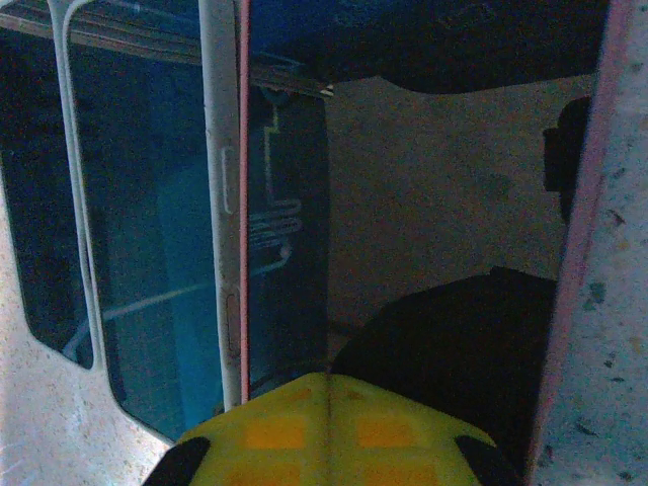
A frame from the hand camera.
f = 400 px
<question>Guess how far the point at (267, 143) is from the lens. Report lengths in centimetres.</question>
<answer>9.5cm.</answer>
<question>How far off is the point at (608, 342) from whoever took this picture? Report lengths in centimetres.</question>
<answer>7.0cm.</answer>
<question>Camera-to-point at (84, 90) range? Report lengths in centimetres.</question>
<answer>13.7cm.</answer>
